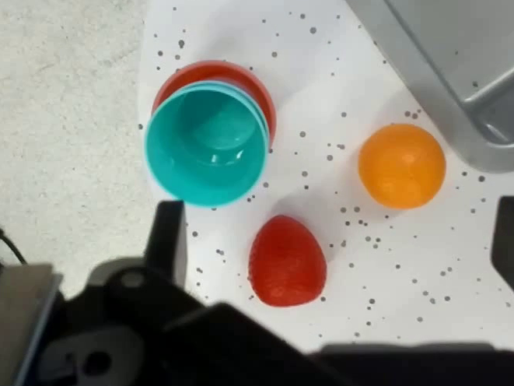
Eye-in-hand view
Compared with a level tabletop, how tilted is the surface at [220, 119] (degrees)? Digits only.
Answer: 12
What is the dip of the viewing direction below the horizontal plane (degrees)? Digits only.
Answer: 70
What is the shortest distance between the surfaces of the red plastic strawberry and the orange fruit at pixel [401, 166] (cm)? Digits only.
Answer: 4.1
